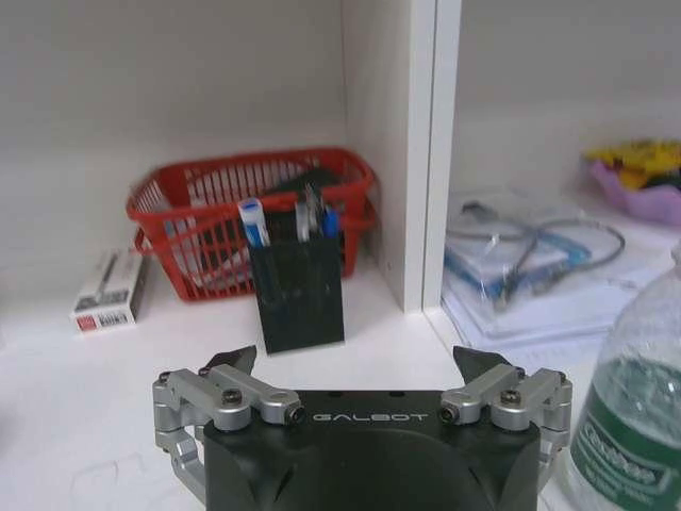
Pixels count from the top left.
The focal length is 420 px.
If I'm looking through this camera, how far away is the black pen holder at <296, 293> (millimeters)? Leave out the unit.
345

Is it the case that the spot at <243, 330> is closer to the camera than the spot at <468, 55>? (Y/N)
Y

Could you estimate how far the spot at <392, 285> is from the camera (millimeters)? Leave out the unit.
439

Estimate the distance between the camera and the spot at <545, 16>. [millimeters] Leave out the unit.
534

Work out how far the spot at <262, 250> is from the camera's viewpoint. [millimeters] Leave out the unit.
321

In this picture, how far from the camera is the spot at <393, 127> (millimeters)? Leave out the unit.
364

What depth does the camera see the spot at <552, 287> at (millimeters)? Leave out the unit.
409

